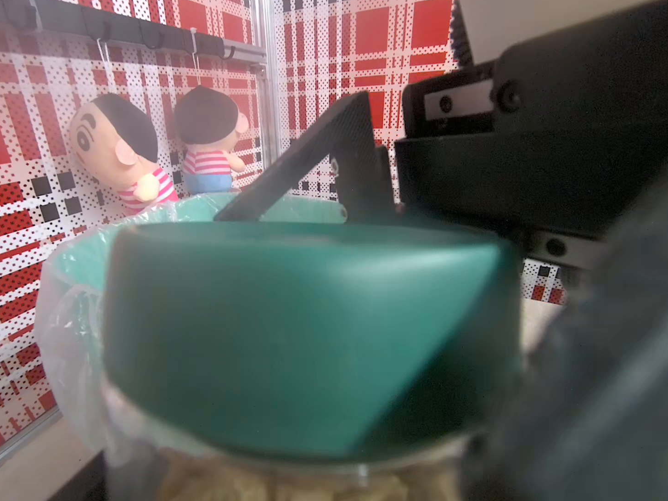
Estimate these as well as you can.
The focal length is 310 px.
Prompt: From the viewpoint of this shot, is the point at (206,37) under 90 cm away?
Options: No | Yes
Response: Yes

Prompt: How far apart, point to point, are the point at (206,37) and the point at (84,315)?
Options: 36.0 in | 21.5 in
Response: 21.5 in

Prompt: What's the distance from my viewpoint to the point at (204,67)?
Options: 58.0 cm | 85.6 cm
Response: 58.0 cm

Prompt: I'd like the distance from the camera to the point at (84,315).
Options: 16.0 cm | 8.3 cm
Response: 16.0 cm

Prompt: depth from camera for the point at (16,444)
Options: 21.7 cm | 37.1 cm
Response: 37.1 cm

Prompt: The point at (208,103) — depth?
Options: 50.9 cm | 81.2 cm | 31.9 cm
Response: 50.9 cm

